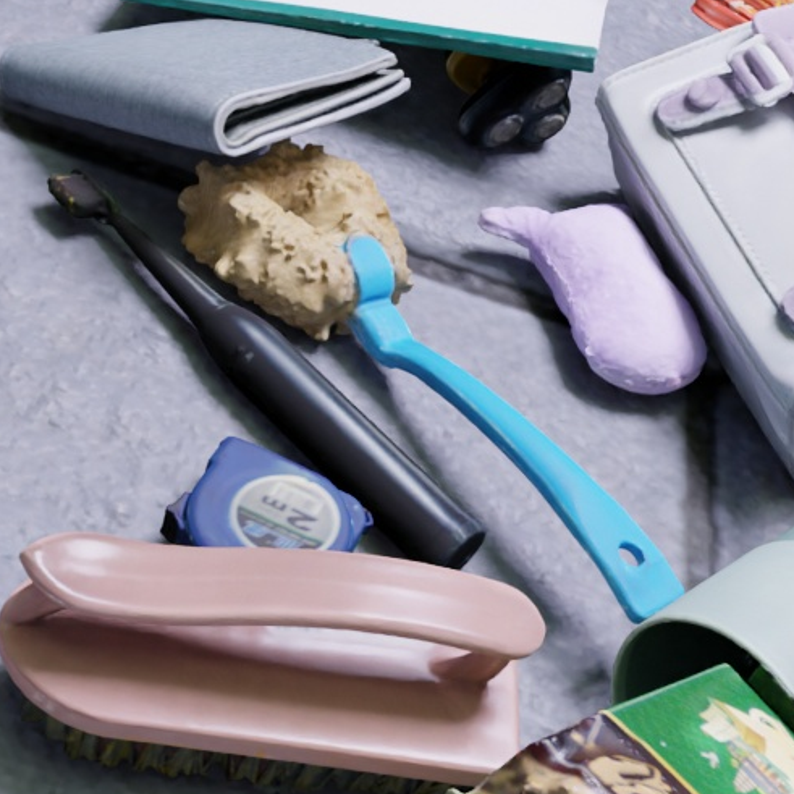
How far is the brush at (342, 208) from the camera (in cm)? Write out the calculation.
Edge pixels: (191, 184), (683, 593)
Physical size parallel to the image plane ≈ 23.2 cm
Size in the image = √((683 - 191)² + (593 - 184)²) = 640 px
Focal length ≈ 1480 px
Depth = focal length · physical size / size in the image = 1480 · 23.2 / 640 = 53.6 cm
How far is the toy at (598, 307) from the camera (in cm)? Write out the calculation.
Edge pixels: (528, 206), (673, 392)
Physical size parallel to the image plane ≈ 9.9 cm
Size in the image = √((673 - 528)² + (392 - 206)²) = 236 px
Depth = focal length · physical size / size in the image = 1480 · 9.9 / 236 = 62.1 cm
